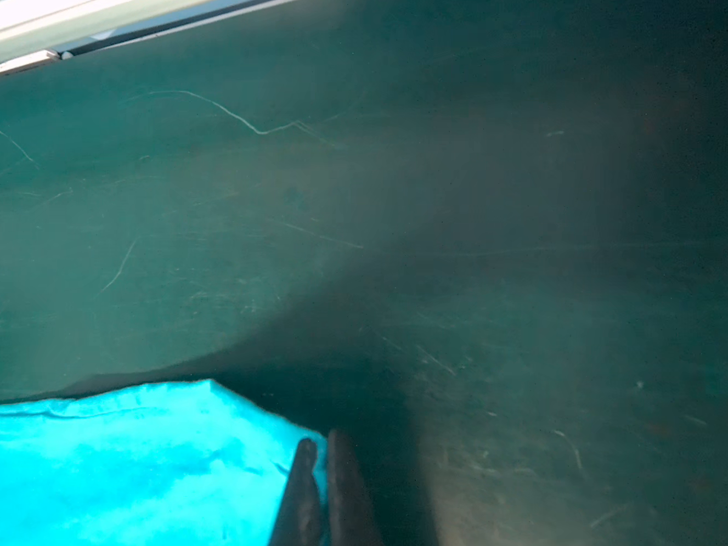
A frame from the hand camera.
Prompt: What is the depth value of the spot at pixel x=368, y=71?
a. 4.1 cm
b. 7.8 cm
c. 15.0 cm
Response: c

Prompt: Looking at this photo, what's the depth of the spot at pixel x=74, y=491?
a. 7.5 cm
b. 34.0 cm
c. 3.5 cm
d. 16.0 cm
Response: d

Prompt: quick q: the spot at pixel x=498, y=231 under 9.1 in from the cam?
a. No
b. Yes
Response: b

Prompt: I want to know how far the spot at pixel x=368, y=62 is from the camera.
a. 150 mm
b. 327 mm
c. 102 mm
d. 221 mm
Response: a

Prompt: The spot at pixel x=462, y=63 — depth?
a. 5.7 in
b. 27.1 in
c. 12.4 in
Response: a

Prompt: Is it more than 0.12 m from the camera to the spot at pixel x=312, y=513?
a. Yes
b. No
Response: b

